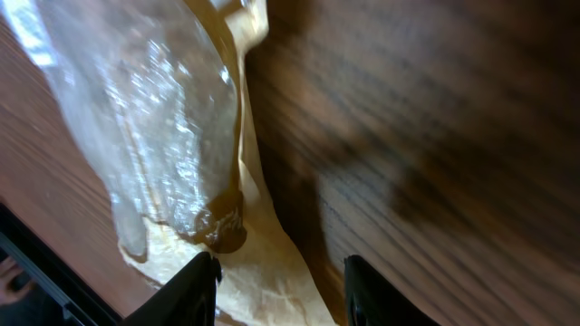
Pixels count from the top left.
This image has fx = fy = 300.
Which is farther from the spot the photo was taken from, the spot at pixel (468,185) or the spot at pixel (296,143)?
Probably the spot at pixel (296,143).
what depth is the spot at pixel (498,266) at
9.4 cm from the camera.
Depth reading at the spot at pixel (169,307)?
The spot at pixel (169,307) sits about 6.2 cm away.
